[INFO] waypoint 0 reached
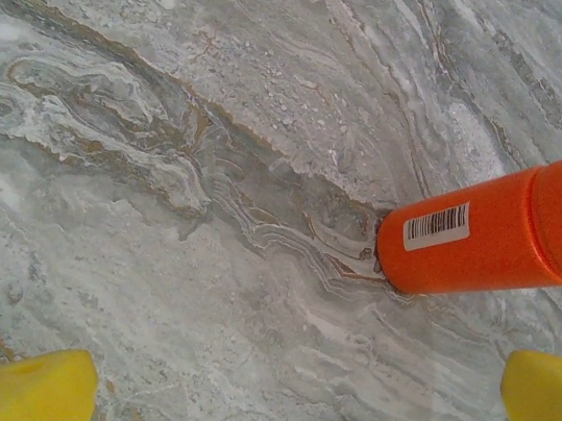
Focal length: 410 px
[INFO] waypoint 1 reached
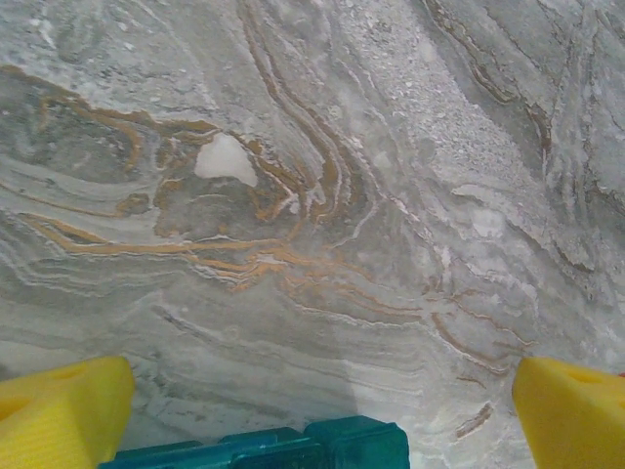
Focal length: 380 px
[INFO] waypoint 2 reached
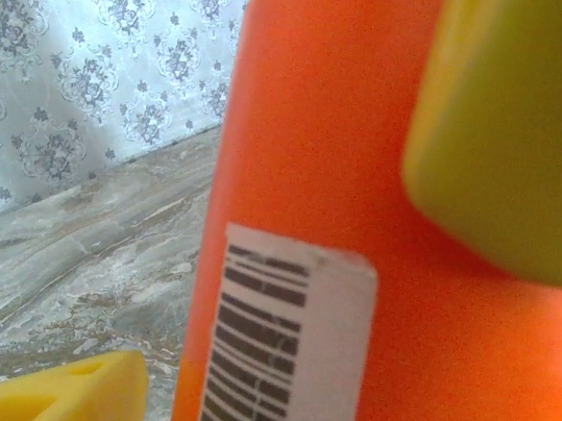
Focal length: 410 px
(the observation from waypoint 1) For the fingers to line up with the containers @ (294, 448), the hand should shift 0.8 cm to the left.
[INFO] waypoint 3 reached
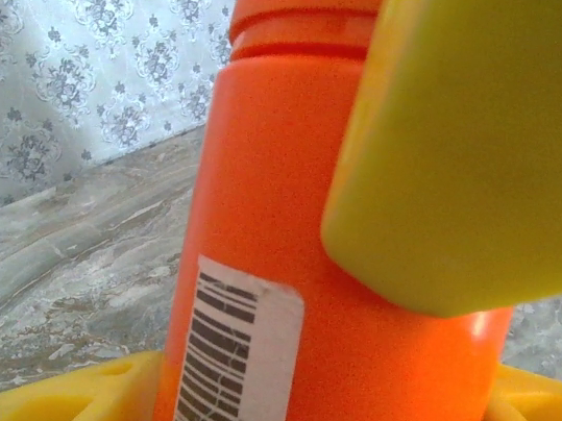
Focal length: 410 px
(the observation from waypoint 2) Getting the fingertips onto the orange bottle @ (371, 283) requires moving 0.6 cm to the right, 5.2 cm up and 3.9 cm back.
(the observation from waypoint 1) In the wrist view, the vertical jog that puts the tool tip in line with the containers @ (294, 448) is 2.8 cm down.
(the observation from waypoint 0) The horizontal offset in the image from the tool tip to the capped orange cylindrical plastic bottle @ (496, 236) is 8.4 cm to the right.
